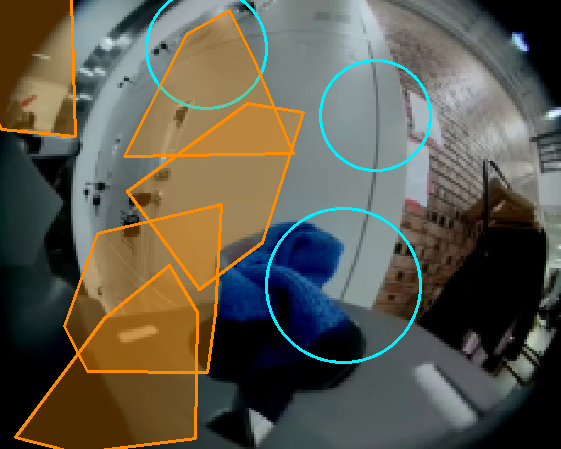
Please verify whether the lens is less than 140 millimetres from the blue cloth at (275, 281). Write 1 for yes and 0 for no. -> 1
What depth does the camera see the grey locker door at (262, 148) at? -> Looks like 101 millimetres.
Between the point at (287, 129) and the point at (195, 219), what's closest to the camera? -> That's the point at (287, 129).
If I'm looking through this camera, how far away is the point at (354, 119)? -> I'd estimate 84 millimetres.
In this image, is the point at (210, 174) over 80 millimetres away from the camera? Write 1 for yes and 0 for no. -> 1
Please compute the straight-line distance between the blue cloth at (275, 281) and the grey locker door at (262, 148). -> My estimate is 100 millimetres.
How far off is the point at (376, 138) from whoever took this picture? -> 83 millimetres from the camera.
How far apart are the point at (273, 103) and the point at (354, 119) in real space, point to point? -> ~73 millimetres
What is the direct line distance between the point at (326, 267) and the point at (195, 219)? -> I'd say 128 millimetres.
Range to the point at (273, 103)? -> Looks like 96 millimetres.
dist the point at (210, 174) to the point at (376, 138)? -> Just about 148 millimetres.
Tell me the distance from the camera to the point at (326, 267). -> I'd say 93 millimetres.
